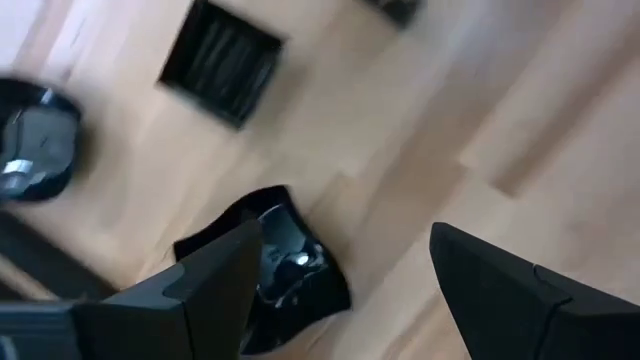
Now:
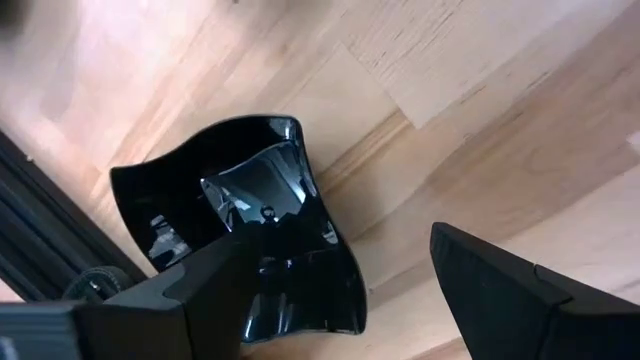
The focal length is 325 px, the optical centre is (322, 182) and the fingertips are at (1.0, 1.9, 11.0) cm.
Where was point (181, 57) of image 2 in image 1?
[201, 172]
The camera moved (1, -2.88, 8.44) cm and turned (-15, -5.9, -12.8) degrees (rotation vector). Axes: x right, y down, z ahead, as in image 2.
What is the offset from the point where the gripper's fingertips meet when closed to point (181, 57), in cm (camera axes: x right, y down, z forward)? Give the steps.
In image 1: (201, 172)
Lens distortion: small
Corrected for the turn = (201, 172) rotated by (15, 5.9, 12.8) degrees = (247, 62)
Shift in x = 247 − 181 = 66 px
Pixels from centre = 247 − 322 = -75 px
Depth = (focal length × move right − pixels from centre × move ahead) / shift = (325 × 1 − (-75) × 8.44) / 66 = (325 − (-633)) / 66 = 958 / 66 = 14.5 cm
Right of the camera = (x − centre x) × depth / focal length = (181 − 322) × 14.5 / 325 = -6.3 cm
Down from the camera = (y − centre y) × depth / focal length = (57 − 182) × 14.5 / 325 = -5.6 cm
Offset = (right, down, depth) − fingertips = (-6.3, -5.6, 14.5) − (1.0, 1.9, 11.0) = (-7.3, -7.5, 3.5) cm
Between the fingers? no
